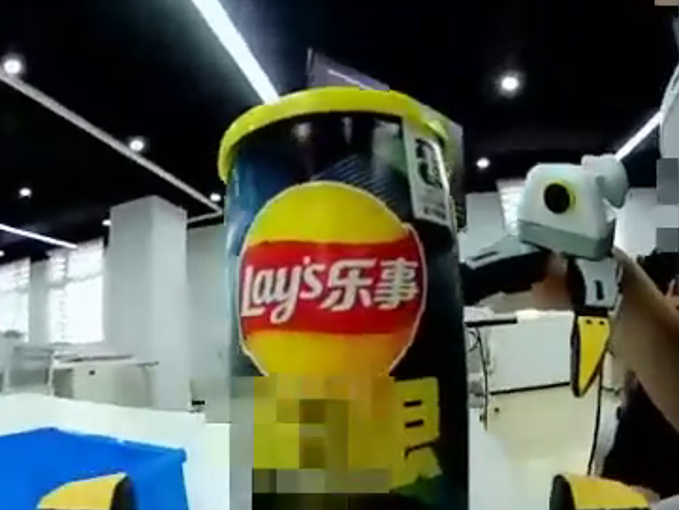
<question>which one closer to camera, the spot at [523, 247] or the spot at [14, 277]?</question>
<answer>The spot at [523, 247].</answer>
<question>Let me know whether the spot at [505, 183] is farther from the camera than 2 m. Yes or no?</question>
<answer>Yes.</answer>
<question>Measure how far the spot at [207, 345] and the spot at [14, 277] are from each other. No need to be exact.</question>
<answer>Approximately 3.7 m.</answer>
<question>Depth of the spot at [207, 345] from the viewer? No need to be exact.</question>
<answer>Approximately 4.8 m.</answer>
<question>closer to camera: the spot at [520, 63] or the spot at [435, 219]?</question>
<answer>The spot at [435, 219].</answer>
